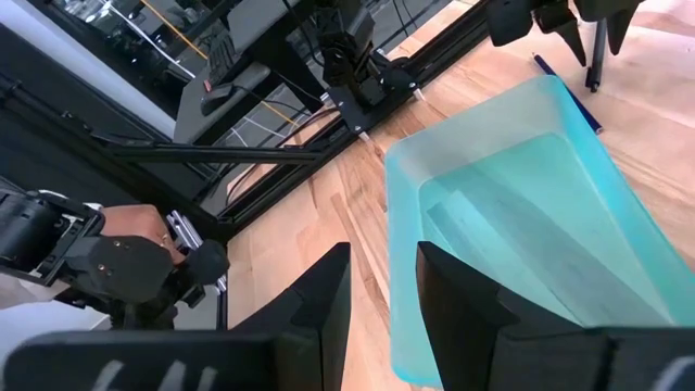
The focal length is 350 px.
What's the distance from my viewpoint to the spot at (361, 174)? No need to be exact.
About 0.53 meters.
For this image, determine the depth of the spot at (507, 247). No need to be exact.
About 0.33 meters.
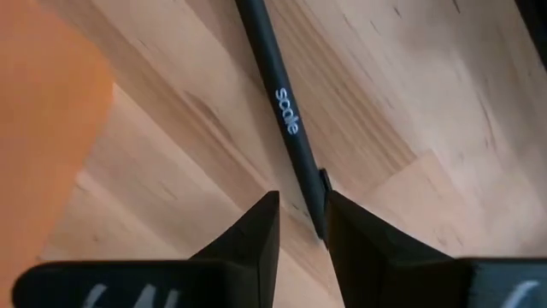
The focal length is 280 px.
What's the distance from my viewpoint to the spot at (267, 169)? No need to be exact.
About 0.13 meters.
For this image, determine the depth of the spot at (322, 68). No need to be exact.
About 0.12 meters.
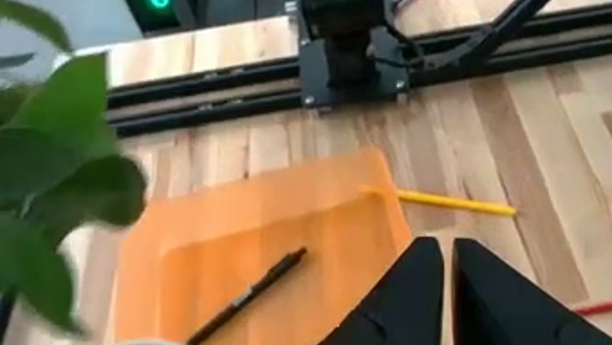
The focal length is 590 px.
What's the distance from my viewpoint to the spot at (255, 78)? No need to be exact.
About 0.73 meters.
For this image, determine the depth of the spot at (186, 129). No need to be exact.
About 0.72 meters.
